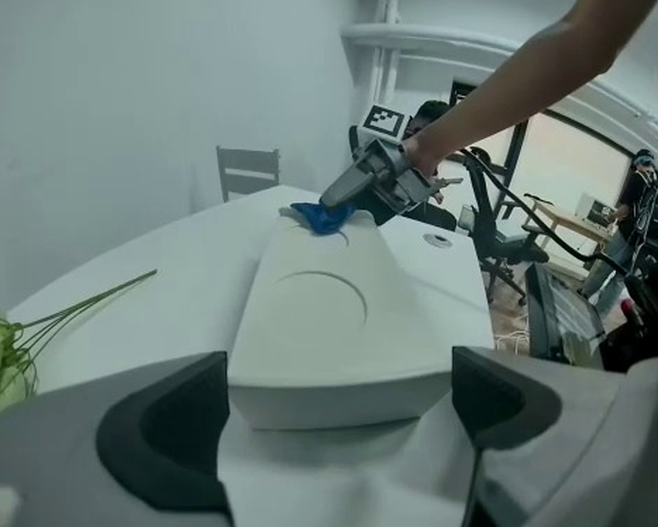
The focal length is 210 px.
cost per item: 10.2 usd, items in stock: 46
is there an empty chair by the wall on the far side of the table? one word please yes
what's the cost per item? the cost per item is 10.2 usd.
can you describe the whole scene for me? a white table holds a long pale box-like object with curved marks on top, and someone's arm reaches in with a grey gripper device near something blue. there are green stems on the left and an empty chair by the wall. behind the table on the right are people, an office chair, a desk and some large windows.
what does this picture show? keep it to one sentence it shows a gripper's view of a white table where a person's arm holds a grey device over a blue item on a long pale object.
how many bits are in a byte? eight bits
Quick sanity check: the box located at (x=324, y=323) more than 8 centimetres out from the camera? yes
